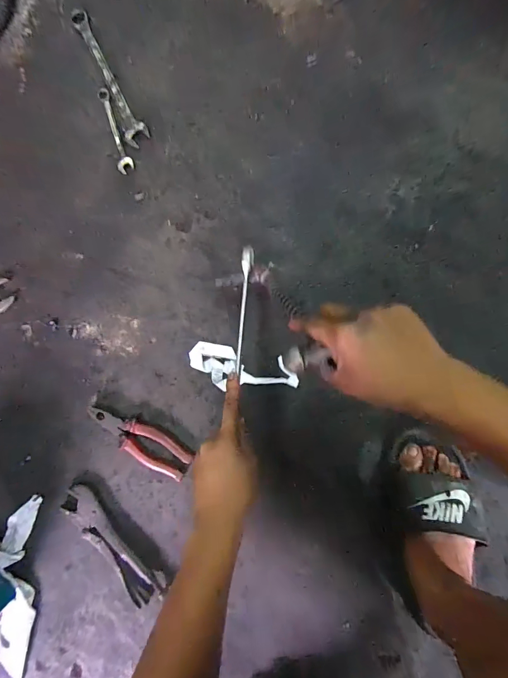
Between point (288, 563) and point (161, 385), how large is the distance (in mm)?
358

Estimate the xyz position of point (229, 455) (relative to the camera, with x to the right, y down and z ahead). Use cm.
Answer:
(-2.9, 13.7, 41.8)

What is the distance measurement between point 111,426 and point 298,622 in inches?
17.08

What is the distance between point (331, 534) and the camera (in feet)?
1.871

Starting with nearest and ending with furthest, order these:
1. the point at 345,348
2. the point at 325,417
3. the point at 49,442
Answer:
1. the point at 345,348
2. the point at 325,417
3. the point at 49,442

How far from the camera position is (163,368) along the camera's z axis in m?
0.619

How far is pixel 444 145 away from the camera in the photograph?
59.1 centimetres

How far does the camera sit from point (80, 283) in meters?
0.649

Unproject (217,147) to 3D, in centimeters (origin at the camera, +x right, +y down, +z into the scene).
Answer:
(-6.5, -34.7, 64.4)

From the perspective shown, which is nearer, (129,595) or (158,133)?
(129,595)

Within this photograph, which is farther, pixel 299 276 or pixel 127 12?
pixel 127 12

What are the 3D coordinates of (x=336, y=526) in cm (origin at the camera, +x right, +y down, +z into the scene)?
(13.2, 30.1, 57.0)

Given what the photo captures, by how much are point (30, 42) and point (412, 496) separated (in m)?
1.080

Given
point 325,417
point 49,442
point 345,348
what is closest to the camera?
point 345,348

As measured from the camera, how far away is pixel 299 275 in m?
0.606

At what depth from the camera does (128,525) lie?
58.7 cm

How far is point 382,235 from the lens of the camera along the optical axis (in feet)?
1.953

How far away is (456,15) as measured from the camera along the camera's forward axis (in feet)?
1.852

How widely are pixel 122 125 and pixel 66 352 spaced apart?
1.411ft

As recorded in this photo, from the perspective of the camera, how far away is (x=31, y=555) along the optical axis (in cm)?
60.3

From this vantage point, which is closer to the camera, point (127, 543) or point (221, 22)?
point (127, 543)

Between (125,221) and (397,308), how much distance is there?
1.714ft

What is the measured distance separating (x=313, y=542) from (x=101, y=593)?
36.1 centimetres
